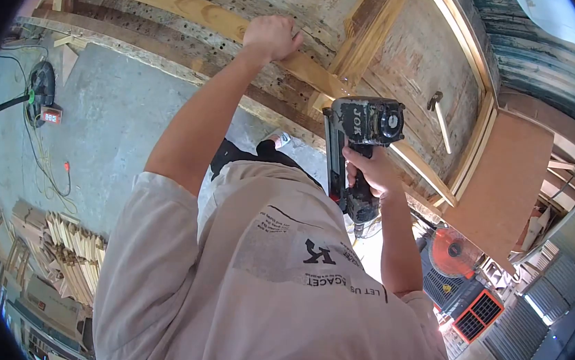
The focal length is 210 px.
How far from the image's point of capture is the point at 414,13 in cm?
46.1

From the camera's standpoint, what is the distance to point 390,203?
34.0cm

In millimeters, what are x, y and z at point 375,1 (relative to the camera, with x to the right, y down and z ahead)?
(232, -483, 381)

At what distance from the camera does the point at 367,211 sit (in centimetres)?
38.7

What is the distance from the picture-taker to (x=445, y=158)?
0.82 m

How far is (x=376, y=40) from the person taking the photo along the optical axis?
39.0 cm

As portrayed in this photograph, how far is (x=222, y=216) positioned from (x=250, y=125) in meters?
1.02

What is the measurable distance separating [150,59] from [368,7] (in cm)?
55.5

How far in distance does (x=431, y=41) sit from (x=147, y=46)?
0.90 meters

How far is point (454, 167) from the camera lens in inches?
34.89

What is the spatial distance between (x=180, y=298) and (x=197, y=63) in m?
0.41

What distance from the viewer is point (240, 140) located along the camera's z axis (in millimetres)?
1213

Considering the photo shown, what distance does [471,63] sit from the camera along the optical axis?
60.4 centimetres

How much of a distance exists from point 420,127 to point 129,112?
1459mm

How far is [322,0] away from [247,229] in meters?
0.56

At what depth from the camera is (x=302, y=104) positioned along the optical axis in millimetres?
511

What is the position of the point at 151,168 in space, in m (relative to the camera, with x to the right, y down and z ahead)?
(-0.146, -0.012, 0.192)

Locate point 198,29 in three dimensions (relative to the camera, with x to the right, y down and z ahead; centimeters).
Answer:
(-20.3, -33.3, 35.2)
